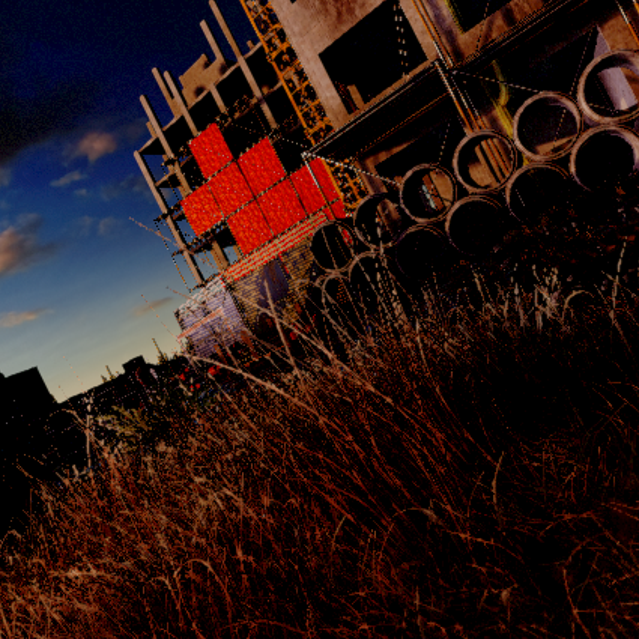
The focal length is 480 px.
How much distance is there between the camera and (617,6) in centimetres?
1081

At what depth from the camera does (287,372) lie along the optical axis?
7.24 meters

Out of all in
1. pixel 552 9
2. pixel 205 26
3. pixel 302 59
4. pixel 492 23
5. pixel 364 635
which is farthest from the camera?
pixel 205 26

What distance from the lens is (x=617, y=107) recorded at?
1702 centimetres

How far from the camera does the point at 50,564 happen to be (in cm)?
194

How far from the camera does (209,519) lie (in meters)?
1.43

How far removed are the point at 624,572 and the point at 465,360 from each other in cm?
58

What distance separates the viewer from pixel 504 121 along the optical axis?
12675 mm

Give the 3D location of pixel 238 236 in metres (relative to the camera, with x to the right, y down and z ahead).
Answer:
(-7.47, -7.97, 45.07)

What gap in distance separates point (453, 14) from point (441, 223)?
22.7ft

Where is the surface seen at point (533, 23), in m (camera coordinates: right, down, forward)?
(4.99, -6.94, 10.35)

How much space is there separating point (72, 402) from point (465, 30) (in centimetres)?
3257

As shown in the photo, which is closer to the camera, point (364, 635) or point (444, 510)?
point (364, 635)

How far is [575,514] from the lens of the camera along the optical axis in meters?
0.80

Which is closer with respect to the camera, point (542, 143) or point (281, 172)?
point (542, 143)

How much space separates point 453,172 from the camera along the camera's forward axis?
31.6ft

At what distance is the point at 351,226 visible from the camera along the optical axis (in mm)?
10786

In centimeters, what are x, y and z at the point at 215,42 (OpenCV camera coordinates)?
(-1048, -2835, 4751)

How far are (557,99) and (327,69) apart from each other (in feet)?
28.0

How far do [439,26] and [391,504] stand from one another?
15.1 m

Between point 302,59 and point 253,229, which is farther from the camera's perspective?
point 253,229

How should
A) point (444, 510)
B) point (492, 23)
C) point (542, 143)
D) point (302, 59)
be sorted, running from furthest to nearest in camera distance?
point (542, 143) > point (302, 59) > point (492, 23) > point (444, 510)

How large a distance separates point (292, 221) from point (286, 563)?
41.9m
